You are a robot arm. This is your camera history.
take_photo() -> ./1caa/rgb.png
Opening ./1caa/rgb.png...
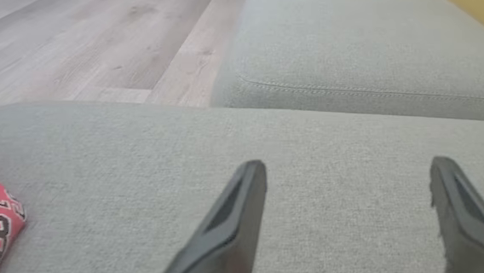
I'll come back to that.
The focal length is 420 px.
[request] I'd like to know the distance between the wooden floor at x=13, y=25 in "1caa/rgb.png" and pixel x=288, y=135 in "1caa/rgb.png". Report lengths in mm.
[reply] I get 1724 mm.
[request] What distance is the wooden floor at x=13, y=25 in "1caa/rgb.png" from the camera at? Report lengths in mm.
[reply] The depth is 1796 mm.
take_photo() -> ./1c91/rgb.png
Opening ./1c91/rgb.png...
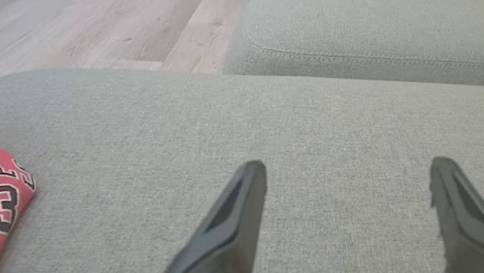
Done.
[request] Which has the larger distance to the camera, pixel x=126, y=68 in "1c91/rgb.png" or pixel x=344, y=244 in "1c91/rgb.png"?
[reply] Pixel x=126, y=68 in "1c91/rgb.png" sits farther back.
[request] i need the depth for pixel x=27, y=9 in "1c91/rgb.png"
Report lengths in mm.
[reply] Approximately 1659 mm.
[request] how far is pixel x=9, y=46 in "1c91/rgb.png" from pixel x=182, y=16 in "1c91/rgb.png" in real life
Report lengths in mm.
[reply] Around 536 mm.
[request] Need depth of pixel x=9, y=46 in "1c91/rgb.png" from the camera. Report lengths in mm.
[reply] About 1396 mm from the camera.
